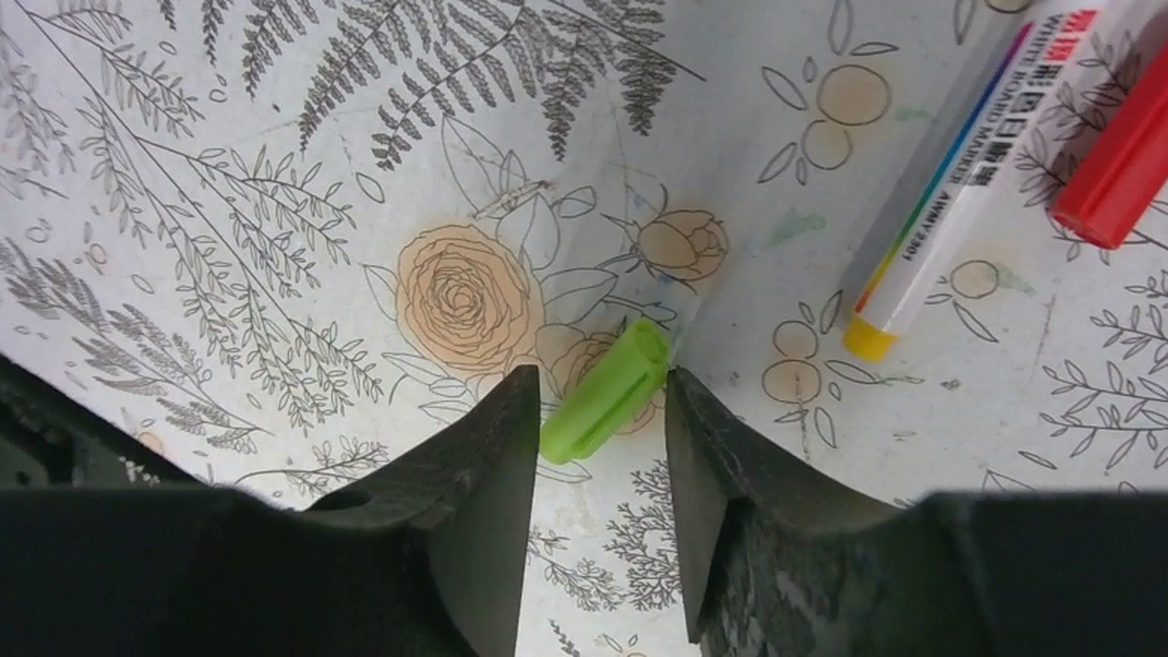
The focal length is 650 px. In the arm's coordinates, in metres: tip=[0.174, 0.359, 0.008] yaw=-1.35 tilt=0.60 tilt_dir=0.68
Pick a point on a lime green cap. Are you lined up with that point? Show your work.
Lime green cap: pixel (606, 392)
Where the gripper would land if lowered vertically: (603, 378)
Error right in the image ≈ 0.000 m
Error up in the image ≈ -0.003 m
Image right, in the arm's axes = (cos(yaw), sin(yaw)) = (cos(-1.35), sin(-1.35)) = (0.219, -0.976)
Image up, in the arm's axes = (-sin(yaw), cos(yaw)) = (0.976, 0.219)
Move = error right * image right + error up * image up = 0.000 * (0.219, -0.976) + (-0.003) * (0.976, 0.219) = (-0.003, -0.001) m
Target = tip + move = (0.174, 0.359) + (-0.003, -0.001) = (0.171, 0.358) m
Distance to move = sqrt((-0.003)^2 + (-0.001)^2) = 0.003 m
Lined up (within 0.02 m)? 0.003 < 0.02, so yes
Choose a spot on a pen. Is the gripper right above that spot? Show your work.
Pen: pixel (954, 192)
Where the gripper would land if lowered vertically: (603, 378)
Error right in the image ≈ 0.065 m
Error up in the image ≈ 0.048 m
Image right, in the arm's axes = (cos(yaw), sin(yaw)) = (cos(-1.35), sin(-1.35)) = (0.219, -0.976)
Image up, in the arm's axes = (-sin(yaw), cos(yaw)) = (0.976, 0.219)
Move = error right * image right + error up * image up = 0.065 * (0.219, -0.976) + 0.048 * (0.976, 0.219) = (0.061, -0.053) m
Target = tip + move = (0.174, 0.359) + (0.061, -0.053) = (0.235, 0.306) m
Distance to move = sqrt(0.061^2 + (-0.053)^2) = 0.081 m
Lined up (within 0.02 m)? 0.081 >= 0.02, so no
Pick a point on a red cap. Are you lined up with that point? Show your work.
Red cap: pixel (1149, 123)
Where the gripper would land if lowered vertically: (603, 378)
Error right in the image ≈ 0.090 m
Error up in the image ≈ 0.061 m
Image right, in the arm's axes = (cos(yaw), sin(yaw)) = (cos(-1.35), sin(-1.35)) = (0.219, -0.976)
Image up, in the arm's axes = (-sin(yaw), cos(yaw)) = (0.976, 0.219)
Move = error right * image right + error up * image up = 0.090 * (0.219, -0.976) + 0.061 * (0.976, 0.219) = (0.079, -0.074) m
Target = tip + move = (0.174, 0.359) + (0.079, -0.074) = (0.253, 0.285) m
Distance to move = sqrt(0.079^2 + (-0.074)^2) = 0.108 m
Lined up (within 0.02 m)? 0.108 >= 0.02, so no
